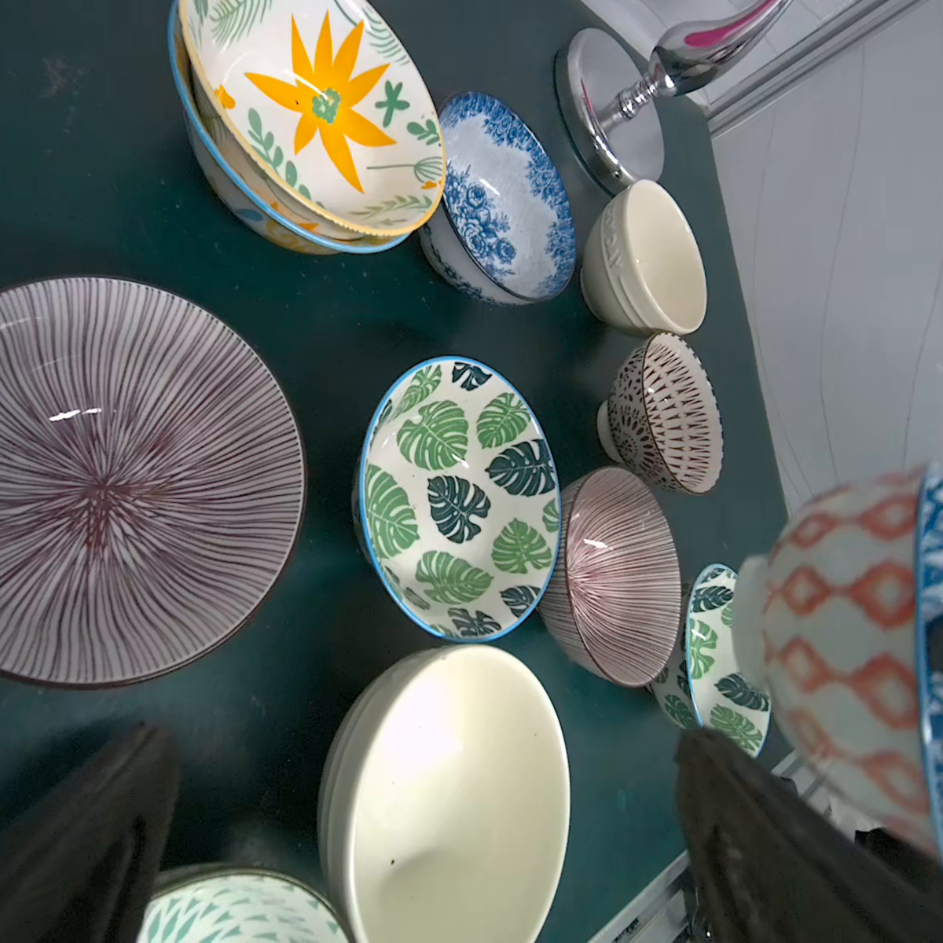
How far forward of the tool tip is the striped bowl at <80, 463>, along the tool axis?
Around 10.0cm.
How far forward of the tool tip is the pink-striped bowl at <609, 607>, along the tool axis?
Around 19.8cm.
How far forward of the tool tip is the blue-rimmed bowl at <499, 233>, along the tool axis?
Around 29.5cm.
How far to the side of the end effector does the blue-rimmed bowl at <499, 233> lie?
4.6cm to the right.
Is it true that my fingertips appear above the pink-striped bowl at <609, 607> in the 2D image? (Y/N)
N.
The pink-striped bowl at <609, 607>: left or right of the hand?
Right.
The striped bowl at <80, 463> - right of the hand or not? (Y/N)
N.
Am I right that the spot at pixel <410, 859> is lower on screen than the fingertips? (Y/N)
Y.
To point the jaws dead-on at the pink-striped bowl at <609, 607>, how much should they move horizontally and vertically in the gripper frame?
11.7cm to the right, then 14.4cm down.
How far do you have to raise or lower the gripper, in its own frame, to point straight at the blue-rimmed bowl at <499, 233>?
5.6cm up.
